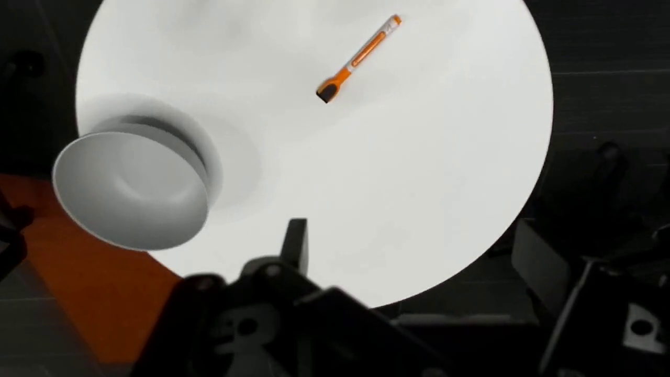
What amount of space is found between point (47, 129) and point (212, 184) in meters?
0.895

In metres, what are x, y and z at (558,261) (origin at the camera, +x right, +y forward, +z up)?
(0.073, 0.127, -0.024)

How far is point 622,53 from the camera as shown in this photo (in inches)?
46.17

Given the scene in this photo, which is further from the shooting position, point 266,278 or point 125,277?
point 125,277

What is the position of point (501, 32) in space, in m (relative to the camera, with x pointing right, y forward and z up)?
(0.181, 0.425, 0.174)

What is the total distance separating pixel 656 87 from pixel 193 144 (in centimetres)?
145.5

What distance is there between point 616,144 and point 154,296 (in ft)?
5.808

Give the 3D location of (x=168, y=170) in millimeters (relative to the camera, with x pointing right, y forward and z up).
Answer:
(-205, 467, 24)

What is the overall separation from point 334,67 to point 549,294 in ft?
1.175

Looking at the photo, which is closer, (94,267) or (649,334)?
(649,334)

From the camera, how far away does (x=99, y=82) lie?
0.419 m

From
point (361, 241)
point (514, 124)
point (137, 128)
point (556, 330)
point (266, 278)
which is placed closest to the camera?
point (556, 330)

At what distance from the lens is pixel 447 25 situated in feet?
1.362

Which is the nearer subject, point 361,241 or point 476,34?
point 476,34

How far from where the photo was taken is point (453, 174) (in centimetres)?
52.8

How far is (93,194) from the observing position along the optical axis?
43.0cm

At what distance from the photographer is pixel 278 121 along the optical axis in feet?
1.541

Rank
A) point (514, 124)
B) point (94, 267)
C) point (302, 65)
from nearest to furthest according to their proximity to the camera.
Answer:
point (302, 65), point (514, 124), point (94, 267)

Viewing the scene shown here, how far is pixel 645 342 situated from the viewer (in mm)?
114

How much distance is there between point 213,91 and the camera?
17.49 inches

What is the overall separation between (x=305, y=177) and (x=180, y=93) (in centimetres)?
18.3

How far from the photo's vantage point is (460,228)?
0.588m

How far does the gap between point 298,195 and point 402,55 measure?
0.228 m
